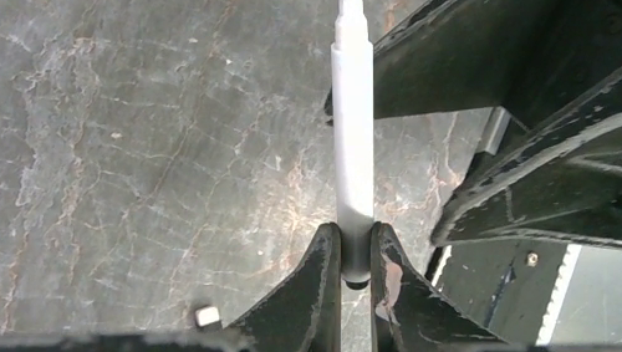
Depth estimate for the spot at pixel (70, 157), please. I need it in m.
0.302 m.
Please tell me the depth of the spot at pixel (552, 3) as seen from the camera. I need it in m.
I'd say 0.160 m.
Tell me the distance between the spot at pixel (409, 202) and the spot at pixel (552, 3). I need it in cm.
Approximately 23.5 cm.
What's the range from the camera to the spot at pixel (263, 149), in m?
I'd say 0.344 m.
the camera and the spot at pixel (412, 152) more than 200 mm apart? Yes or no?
Yes
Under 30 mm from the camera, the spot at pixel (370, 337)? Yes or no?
No
